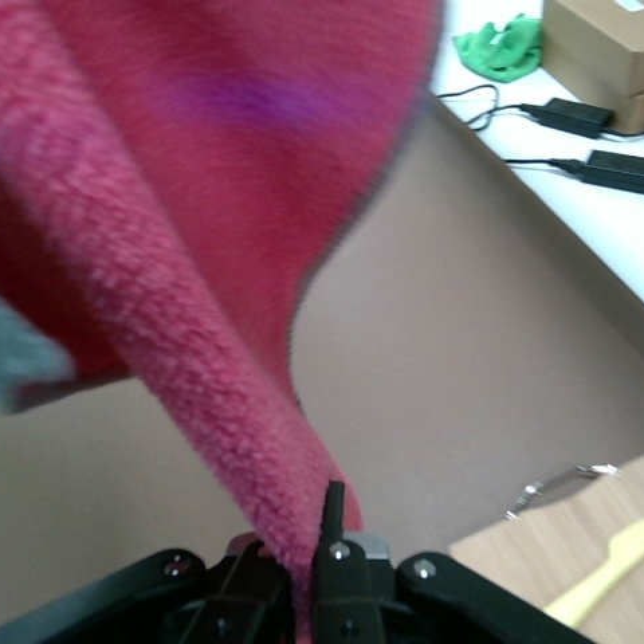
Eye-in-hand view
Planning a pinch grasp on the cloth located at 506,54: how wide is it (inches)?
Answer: 5.8 inches
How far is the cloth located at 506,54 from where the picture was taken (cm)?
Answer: 94.2 centimeters
